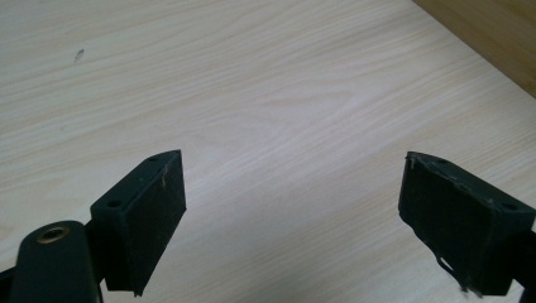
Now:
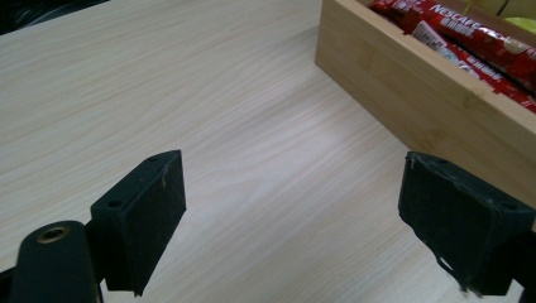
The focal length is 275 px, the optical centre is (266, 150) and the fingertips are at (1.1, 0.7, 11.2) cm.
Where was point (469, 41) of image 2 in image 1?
out of view
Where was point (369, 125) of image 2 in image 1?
[469, 57]
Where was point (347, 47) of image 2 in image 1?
out of view
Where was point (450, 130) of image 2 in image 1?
out of view
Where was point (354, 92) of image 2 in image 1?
[453, 24]
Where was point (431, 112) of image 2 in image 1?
out of view
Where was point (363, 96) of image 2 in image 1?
[464, 27]
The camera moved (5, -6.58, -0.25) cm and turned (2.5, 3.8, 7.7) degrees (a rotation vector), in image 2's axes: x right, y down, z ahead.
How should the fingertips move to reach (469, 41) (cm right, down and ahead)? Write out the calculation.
Match in image 1: out of view, so can't triangulate
Depth: about 18.3 cm
Right of the camera: about 13.7 cm
Down from the camera: about -7.4 cm
From the fingertips = (right, down, depth) - fingertips = (13.7, -7.4, 18.3) - (1.1, 0.7, 11.2) = (12.6, -8.1, 7.1) cm
Would the fingertips close on that exact spot? no
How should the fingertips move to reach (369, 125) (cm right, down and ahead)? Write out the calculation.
Match in image 1: (469, 57)
Lens distortion: small
With the camera's turn undone = (469, 57) rotated by (-2.5, -3.8, -7.7) degrees = (427, 50)
Shift in y = 50 - 125 = -75 px
Pixels from centre = 50 - 150 = -100 px
Depth = (focal length * move down - pixels from centre * move ahead) / shift = (275 * (-6.58) - (-100) * (-0.25)) / (-75) = (-1809.5 - 25) / (-75) = -1834.5 / (-75) = 24.5 cm
Right of the camera = (x - centre x) * depth / focal length = (369 - 266) * 24.5 / 275 = 9.2 cm
Down from the camera = (y - centre y) * depth / focal length = (125 - 150) * 24.5 / 275 = -2.2 cm
From the fingertips = (right, down, depth) - fingertips = (9.2, -2.2, 24.5) - (1.1, 0.7, 11.2) = (8.1, -2.9, 13.3) cm
Would the fingertips close on that exact spot? no
